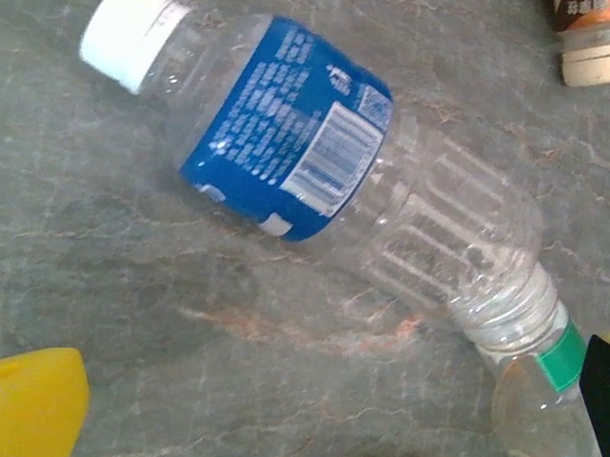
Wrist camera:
- Should the camera pan right to bring the ribbed white cap seen at (x=135, y=18) to the centre of the shot?
A. yes
B. no
- B. no
- Which direction should the ribbed white cap seen at (x=135, y=18) be nudged, right or left, to bring it sideways toward the blue-labelled bottle seen at (x=287, y=133) in the picture?
A. right
B. left
- A. right
